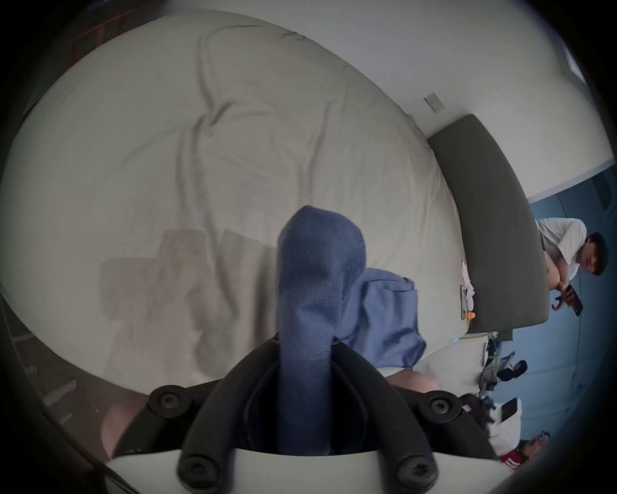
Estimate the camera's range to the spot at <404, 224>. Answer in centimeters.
About 42.9 centimeters.
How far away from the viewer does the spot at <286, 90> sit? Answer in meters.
Somewhere near 0.326 meters.
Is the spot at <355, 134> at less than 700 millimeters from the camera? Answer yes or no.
Yes.
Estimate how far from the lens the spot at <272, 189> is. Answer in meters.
Looks like 0.245 meters.
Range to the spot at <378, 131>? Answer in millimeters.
The spot at <378, 131> sits about 521 millimeters away.
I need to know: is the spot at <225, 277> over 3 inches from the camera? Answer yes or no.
Yes.
